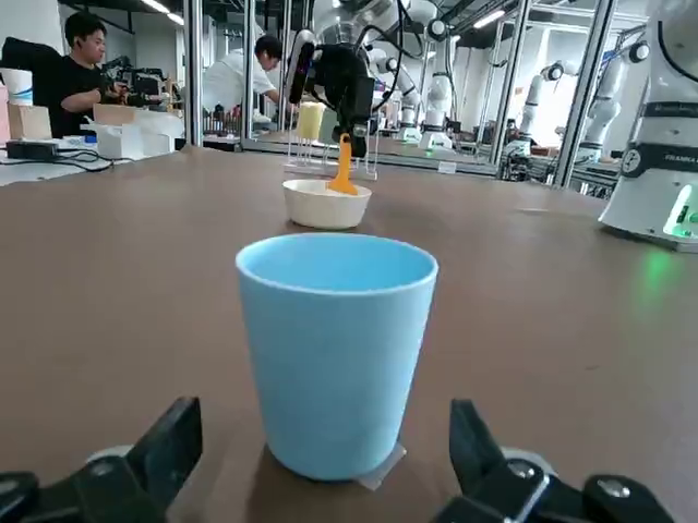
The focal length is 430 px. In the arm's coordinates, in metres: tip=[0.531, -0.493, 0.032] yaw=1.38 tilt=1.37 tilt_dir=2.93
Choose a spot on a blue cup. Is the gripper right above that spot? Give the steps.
Blue cup: at (335, 353)
Spot straight below the gripper: (322, 476)
Offset right in the picture ≈ 0.001 m
Offset up in the picture ≈ -0.013 m (measured parallel to the ground, though from here the point appears above the landing spot)
Picture right, in the arm's axes = (cos(yaw), sin(yaw)) = (cos(1.38), sin(1.38)) = (0.190, 0.982)
Picture up, in the arm's axes = (-sin(yaw), cos(yaw)) = (-0.982, 0.190)
Move = offset right × picture right + offset up × picture up = 0.001 × (0.190, 0.982) + (-0.013) × (-0.982, 0.190) = (0.013, -0.001) m
Goal = tip + move = (0.531, -0.493) + (0.013, -0.001) = (0.544, -0.494) m
Distance to move = √(0.013² + (-0.001)²) = 0.013 m
Lined up (within 0.02 m)? 0.013 < 0.02, so yes
